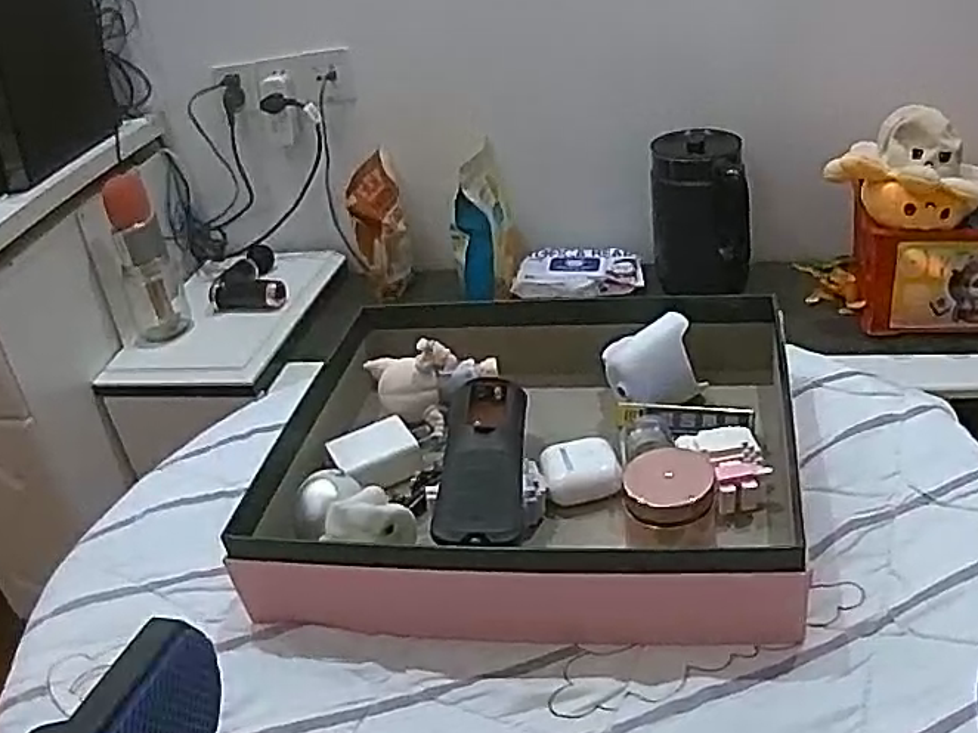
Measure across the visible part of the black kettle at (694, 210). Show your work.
Real size ≈ 13.9 cm
Edges: (651, 213), (747, 208)
Apparent size = √((747 - 651)² + (213 - 208)²) = 96 px
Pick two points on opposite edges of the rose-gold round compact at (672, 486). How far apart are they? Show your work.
Real size ≈ 4.2 cm
Edges: (624, 486), (714, 486)
Apparent size = 714 - 624 = 90 px
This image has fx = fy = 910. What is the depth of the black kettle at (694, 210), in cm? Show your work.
Distance = focal length · real size / apparent size = 910 · 13.9 / 96 = 131.8 cm
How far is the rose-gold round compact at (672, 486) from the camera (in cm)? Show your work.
Distance = focal length · real size / apparent size = 910 · 4.2 / 90 = 42.5 cm
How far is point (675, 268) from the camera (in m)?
1.31
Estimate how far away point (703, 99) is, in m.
1.30
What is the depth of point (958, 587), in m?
0.41
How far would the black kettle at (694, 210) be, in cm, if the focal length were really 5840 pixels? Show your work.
Distance = focal length · real size / apparent size = 5840 · 13.9 / 96 = 845.6 cm
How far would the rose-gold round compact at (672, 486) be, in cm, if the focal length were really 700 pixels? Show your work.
Distance = focal length · real size / apparent size = 700 · 4.2 / 90 = 32.7 cm
